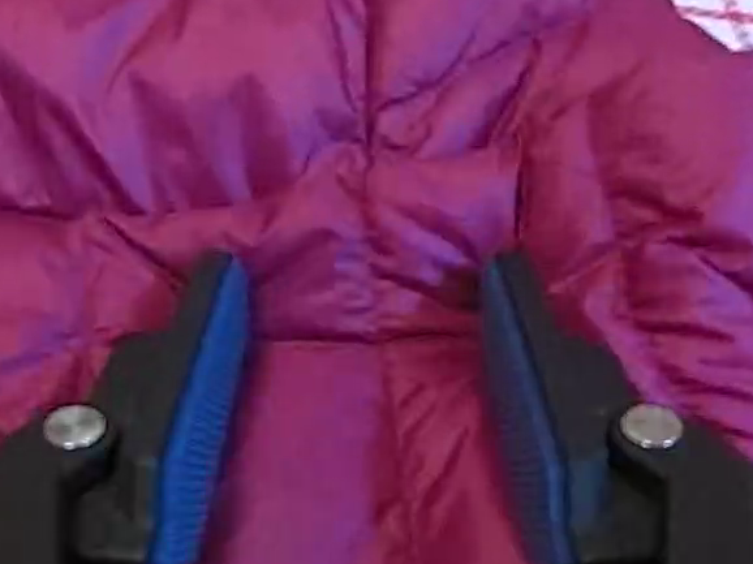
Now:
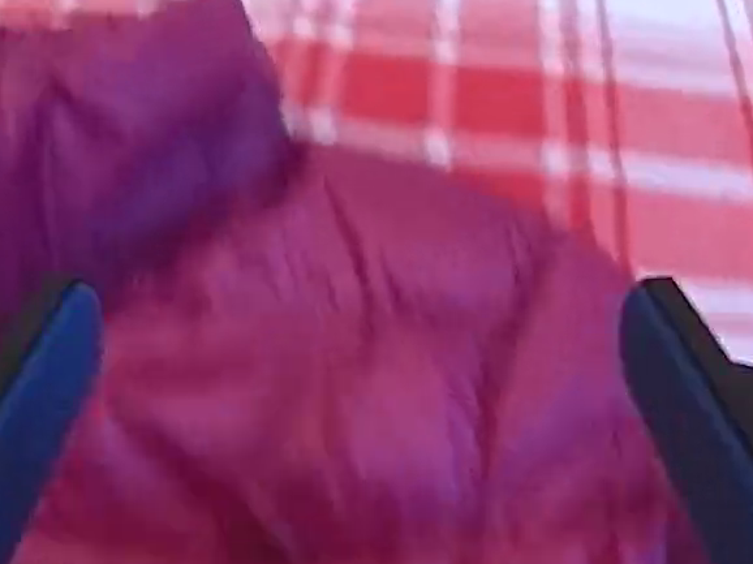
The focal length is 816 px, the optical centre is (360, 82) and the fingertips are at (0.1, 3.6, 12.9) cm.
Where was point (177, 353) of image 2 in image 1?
out of view
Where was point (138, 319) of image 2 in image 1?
out of view
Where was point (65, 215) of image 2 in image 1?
out of view
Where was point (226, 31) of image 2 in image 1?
out of view
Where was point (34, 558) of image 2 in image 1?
out of view
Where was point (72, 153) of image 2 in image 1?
out of view
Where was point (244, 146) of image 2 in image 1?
out of view
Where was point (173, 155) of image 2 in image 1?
out of view
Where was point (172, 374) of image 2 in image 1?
[10, 0]
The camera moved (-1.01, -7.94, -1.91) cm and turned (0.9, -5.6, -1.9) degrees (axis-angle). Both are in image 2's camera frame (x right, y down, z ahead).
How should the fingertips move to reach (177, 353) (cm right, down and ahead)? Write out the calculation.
Same point in image 1: out of view, so can't triangulate
Depth by eye: about 16.7 cm
Right of the camera: about -4.0 cm
Down from the camera: about 5.9 cm
Offset = (right, down, depth) - fingertips = (-4.0, 5.9, 16.7) - (0.1, 3.6, 12.9) = (-4.1, 2.3, 3.8) cm
Between the fingers? no
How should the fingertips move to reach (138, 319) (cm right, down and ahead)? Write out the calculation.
Same point in image 1: out of view, so can't triangulate
Depth by eye: about 17.5 cm
Right of the camera: about -5.0 cm
Down from the camera: about 5.4 cm
Offset = (right, down, depth) - fingertips = (-5.0, 5.4, 17.5) - (0.1, 3.6, 12.9) = (-5.1, 1.8, 4.6) cm
Between the fingers? no
